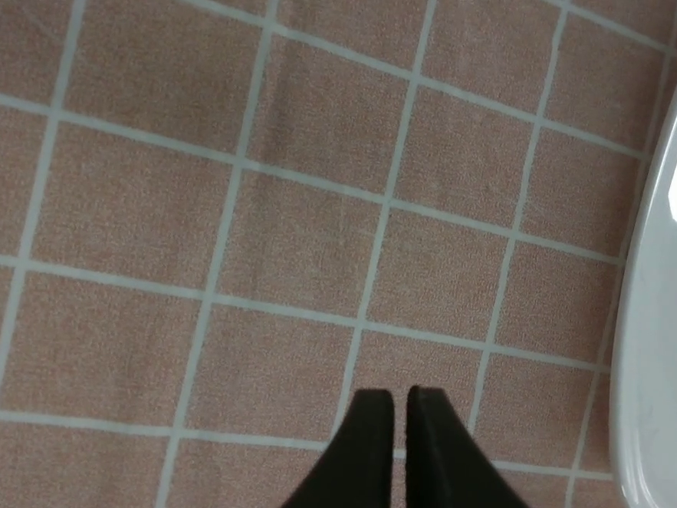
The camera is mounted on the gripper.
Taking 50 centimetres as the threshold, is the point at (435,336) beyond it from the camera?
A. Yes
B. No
B
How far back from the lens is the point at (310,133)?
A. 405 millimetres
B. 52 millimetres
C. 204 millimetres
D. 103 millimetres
C
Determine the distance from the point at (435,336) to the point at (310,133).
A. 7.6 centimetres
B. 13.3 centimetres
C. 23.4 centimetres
A
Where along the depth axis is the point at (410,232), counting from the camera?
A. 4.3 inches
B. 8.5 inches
B
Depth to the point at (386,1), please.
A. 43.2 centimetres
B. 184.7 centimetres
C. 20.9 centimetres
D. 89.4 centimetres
C
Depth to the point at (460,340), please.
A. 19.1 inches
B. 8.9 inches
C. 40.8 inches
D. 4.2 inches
B
